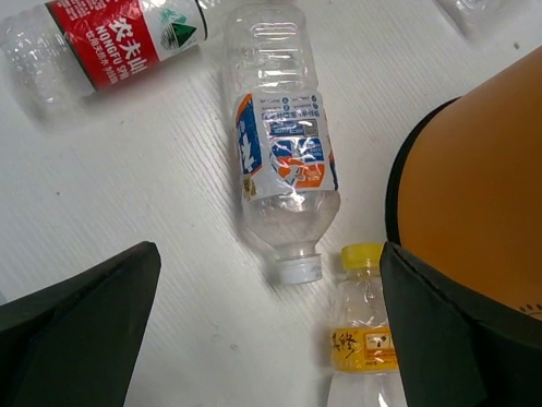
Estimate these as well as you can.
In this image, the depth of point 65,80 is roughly 11.4in.
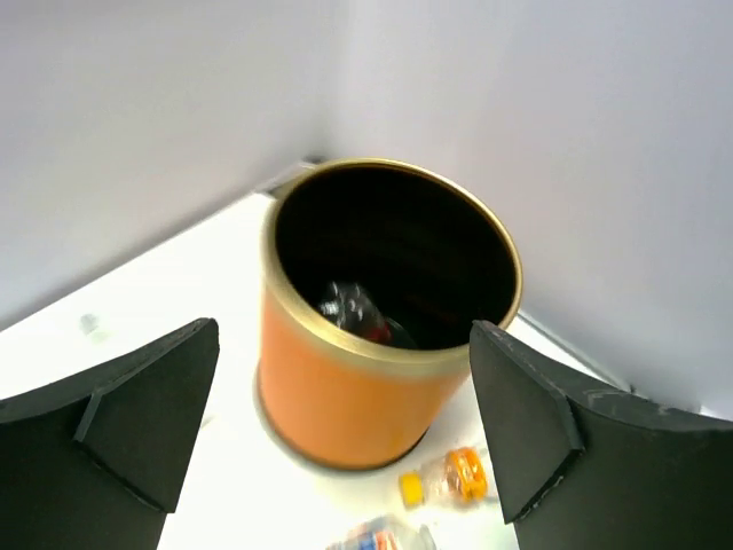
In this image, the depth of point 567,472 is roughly 3.1in.
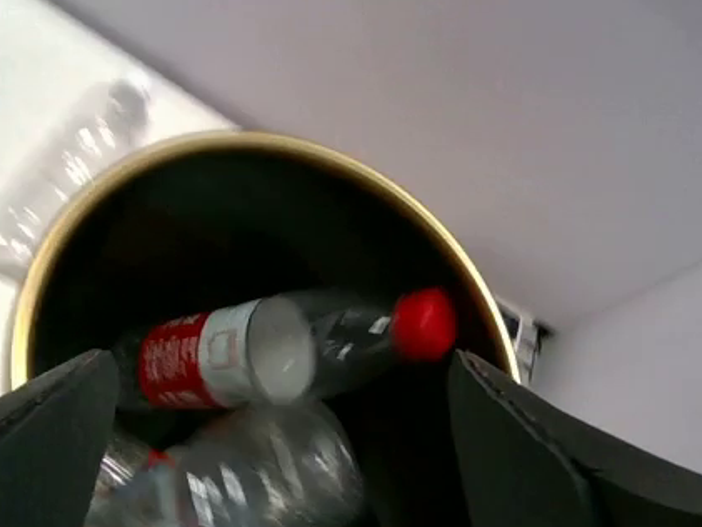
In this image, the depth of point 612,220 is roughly 24.4in.
